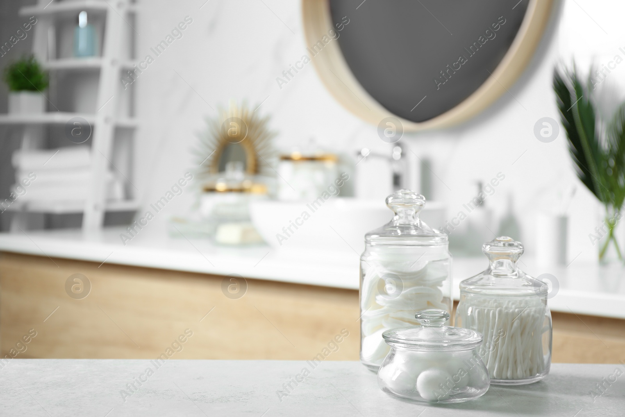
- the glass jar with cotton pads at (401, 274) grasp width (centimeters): 11.7
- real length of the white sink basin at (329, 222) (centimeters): 39.9
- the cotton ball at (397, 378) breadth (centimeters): 3.4
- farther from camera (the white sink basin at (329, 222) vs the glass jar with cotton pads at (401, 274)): white sink basin
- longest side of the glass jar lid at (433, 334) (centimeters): 11.3
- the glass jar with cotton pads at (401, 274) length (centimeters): 22.8
